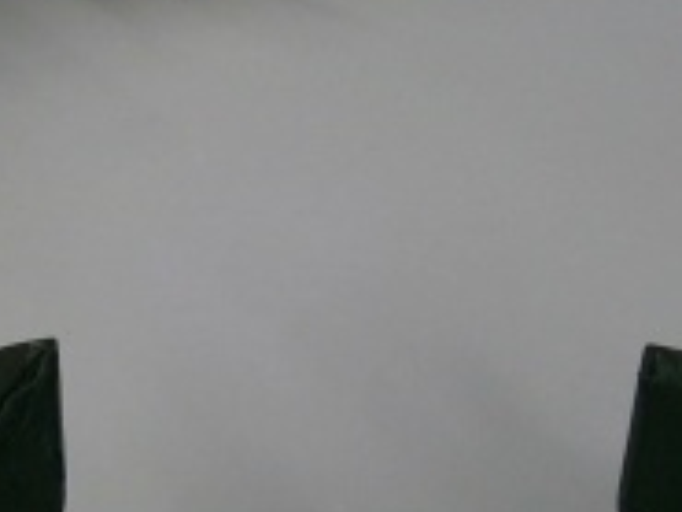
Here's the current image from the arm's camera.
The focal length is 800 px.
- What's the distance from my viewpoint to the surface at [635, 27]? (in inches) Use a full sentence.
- From where the picture was taken, the surface at [635, 27] is about 12.2 inches away.
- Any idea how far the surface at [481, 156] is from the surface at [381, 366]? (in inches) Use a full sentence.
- As the crow flies, the surface at [481, 156] to the surface at [381, 366] is 3.5 inches.
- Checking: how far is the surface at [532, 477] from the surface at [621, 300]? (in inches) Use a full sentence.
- The segment joining the surface at [532, 477] and the surface at [621, 300] has a length of 2.4 inches.
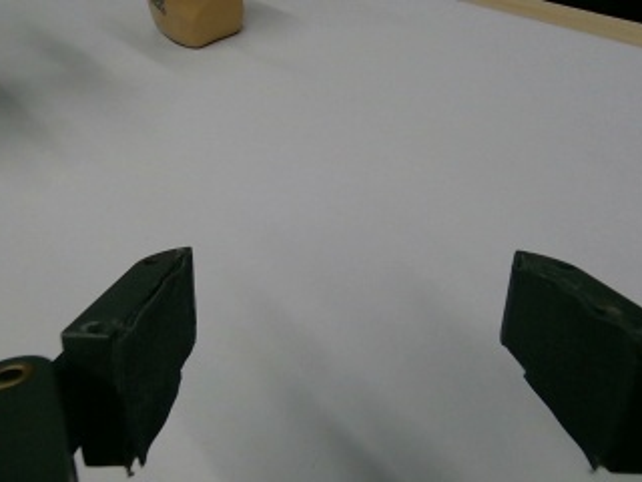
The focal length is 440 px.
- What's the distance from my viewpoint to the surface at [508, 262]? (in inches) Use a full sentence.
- From where the picture was taken, the surface at [508, 262] is about 7.9 inches away.
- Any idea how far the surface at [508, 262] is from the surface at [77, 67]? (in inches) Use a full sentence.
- As the crow flies, the surface at [508, 262] to the surface at [77, 67] is 14.0 inches.
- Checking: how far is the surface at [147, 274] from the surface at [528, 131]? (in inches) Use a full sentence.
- The segment joining the surface at [147, 274] and the surface at [528, 131] has a length of 9.8 inches.
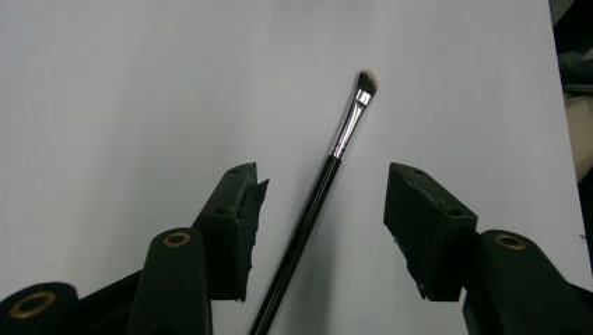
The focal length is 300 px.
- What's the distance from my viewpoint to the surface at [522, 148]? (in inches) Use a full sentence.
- From where the picture was taken, the surface at [522, 148] is about 6.3 inches away.
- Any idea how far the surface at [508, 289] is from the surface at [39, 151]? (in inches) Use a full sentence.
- As the crow flies, the surface at [508, 289] to the surface at [39, 151] is 8.0 inches.
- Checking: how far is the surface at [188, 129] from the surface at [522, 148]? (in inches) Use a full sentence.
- The segment joining the surface at [188, 129] and the surface at [522, 148] has a length of 7.0 inches.
